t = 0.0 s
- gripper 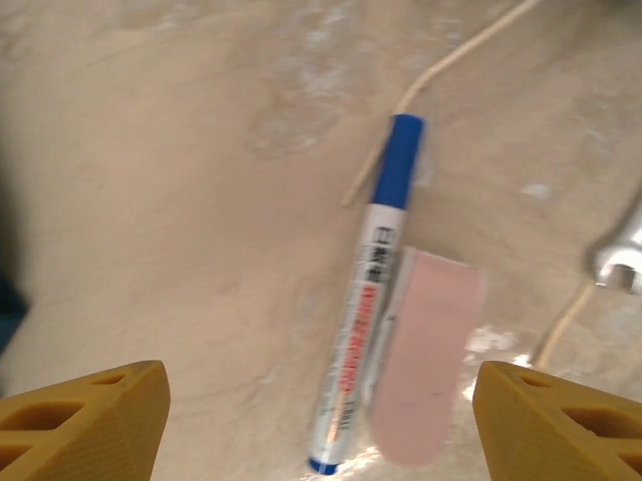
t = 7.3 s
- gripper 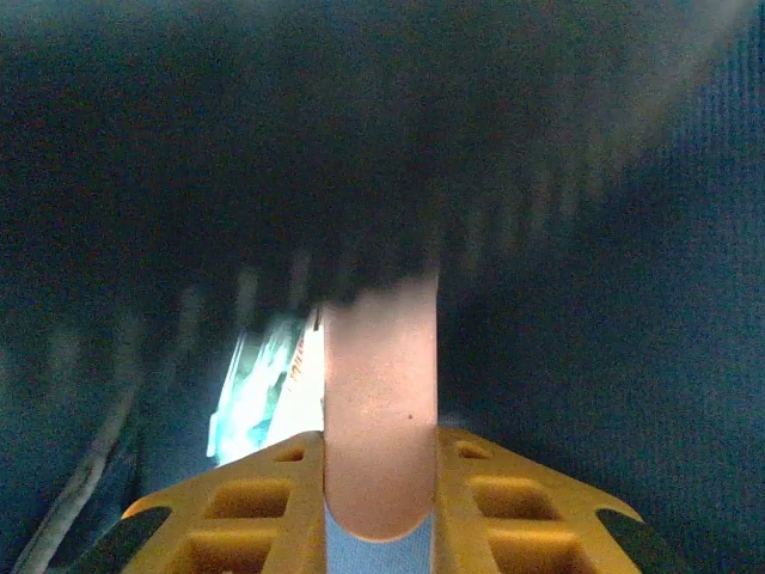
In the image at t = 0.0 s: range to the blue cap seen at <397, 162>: 0.144 metres
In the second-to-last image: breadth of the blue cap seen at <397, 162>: 0.012 metres
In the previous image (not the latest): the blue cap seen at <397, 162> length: 0.034 metres
